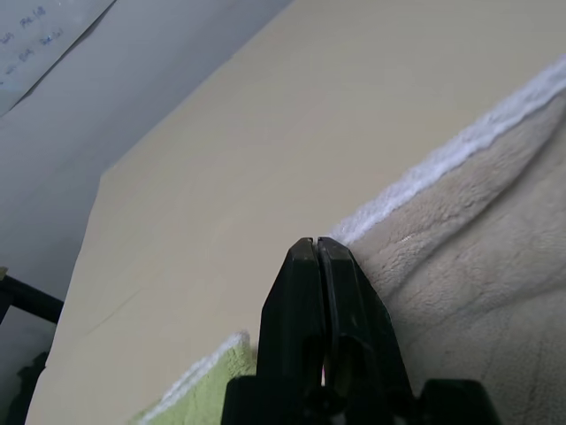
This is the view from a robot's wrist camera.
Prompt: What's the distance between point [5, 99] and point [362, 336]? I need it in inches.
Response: Looks like 50.5 inches.

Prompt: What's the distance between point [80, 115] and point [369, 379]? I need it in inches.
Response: Looks like 48.8 inches.

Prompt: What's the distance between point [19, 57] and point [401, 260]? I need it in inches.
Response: Looks like 48.0 inches.

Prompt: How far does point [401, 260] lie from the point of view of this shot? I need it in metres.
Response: 0.130 metres.

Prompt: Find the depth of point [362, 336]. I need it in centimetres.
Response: It's about 7.4 centimetres away.

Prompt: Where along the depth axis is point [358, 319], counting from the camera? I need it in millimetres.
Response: Estimated at 79 millimetres.

